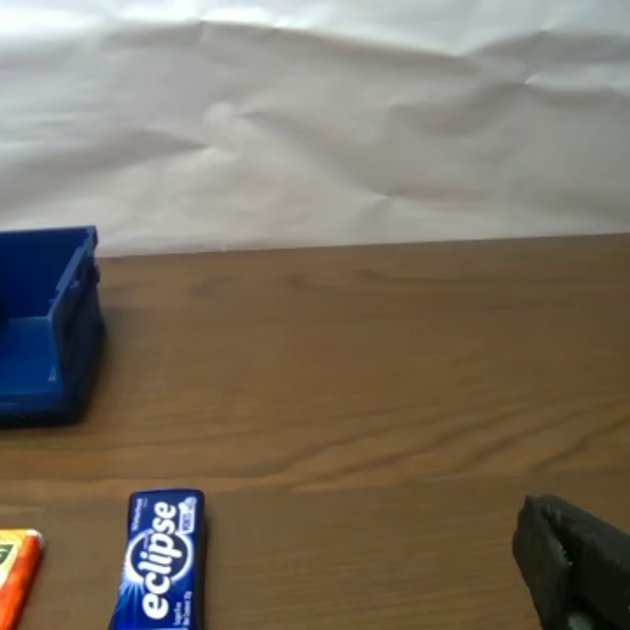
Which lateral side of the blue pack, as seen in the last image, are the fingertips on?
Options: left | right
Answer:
right
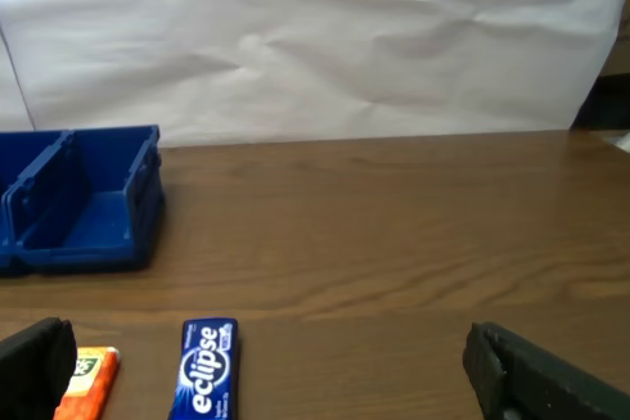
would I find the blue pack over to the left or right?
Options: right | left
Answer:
left
